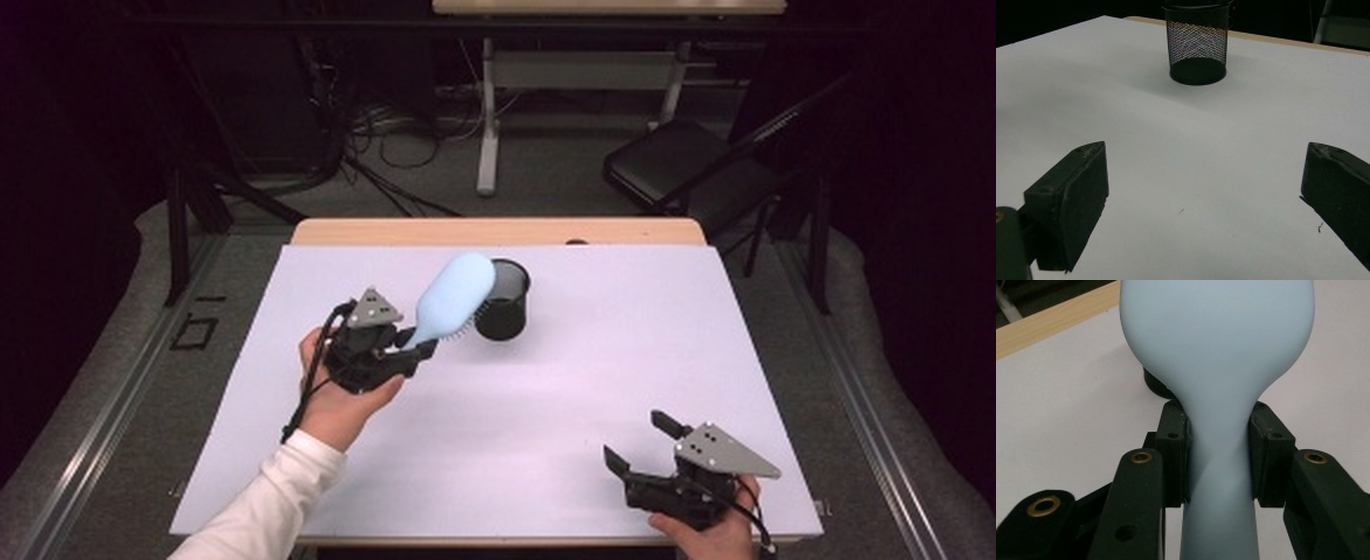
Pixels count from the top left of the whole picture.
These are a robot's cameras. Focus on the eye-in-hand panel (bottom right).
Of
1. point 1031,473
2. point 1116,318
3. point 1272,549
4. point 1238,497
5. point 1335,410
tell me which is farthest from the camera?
point 1116,318

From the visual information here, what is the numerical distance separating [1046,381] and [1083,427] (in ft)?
0.284

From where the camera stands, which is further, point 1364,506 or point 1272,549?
point 1272,549

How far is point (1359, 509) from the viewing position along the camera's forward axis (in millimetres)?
52

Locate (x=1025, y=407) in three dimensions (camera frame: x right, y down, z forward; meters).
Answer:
(-0.174, -0.014, 0.288)

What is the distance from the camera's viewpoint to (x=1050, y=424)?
0.901ft

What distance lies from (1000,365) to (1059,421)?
0.129 meters

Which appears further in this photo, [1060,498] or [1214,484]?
[1214,484]

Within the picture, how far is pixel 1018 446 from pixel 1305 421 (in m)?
0.299

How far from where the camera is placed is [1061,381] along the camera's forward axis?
0.309m

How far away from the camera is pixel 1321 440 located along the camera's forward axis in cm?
25.6

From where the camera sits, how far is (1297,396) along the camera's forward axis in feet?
0.943

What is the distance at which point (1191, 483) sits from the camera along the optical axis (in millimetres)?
93

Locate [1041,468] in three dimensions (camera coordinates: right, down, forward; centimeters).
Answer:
(-13.5, 4.6, 24.8)

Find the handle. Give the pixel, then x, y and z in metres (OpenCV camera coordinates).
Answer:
(1218, 473), at (0.013, 0.019, 0.091)

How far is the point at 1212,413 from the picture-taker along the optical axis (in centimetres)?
9.5

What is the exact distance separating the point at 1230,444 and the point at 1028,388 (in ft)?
0.961

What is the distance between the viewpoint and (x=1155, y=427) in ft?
0.884
